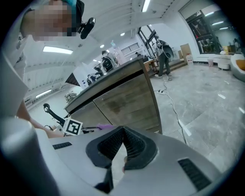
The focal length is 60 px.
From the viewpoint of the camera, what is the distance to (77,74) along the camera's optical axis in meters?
2.899

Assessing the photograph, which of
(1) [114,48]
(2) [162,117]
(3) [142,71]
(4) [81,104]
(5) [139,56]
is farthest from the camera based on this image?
(2) [162,117]

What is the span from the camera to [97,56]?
2947 millimetres

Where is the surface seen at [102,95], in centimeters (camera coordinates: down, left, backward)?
(-1.4, 12.8, -35.0)

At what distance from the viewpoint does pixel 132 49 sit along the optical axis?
5.026m

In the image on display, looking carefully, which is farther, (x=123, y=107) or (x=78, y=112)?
(x=78, y=112)

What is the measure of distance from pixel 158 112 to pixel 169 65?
117.60 inches

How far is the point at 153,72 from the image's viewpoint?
8.198 feet

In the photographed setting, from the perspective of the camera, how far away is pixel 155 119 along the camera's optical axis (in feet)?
1.325

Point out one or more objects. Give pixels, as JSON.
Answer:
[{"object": "person", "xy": [164, 57]}]

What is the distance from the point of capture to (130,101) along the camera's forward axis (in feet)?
1.160

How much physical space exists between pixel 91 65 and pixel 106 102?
13.618 feet

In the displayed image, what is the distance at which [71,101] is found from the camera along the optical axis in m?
0.382

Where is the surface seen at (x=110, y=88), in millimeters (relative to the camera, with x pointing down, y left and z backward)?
(-51, 72, -332)

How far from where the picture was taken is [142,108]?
14.52 inches

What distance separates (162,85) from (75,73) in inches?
175.52

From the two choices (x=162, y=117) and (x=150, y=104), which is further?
(x=162, y=117)

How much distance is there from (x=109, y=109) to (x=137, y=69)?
31.2cm
